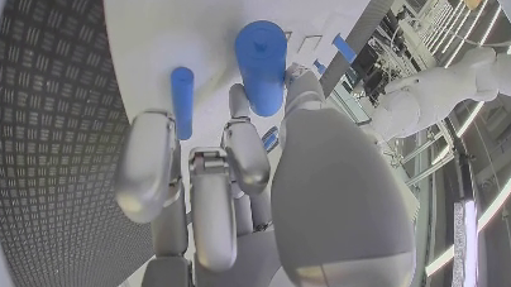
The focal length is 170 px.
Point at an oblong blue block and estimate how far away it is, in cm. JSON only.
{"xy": [182, 79], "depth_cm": 9.0}
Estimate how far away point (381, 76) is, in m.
1.634
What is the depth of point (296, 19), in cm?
15.9
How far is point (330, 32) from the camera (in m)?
0.248
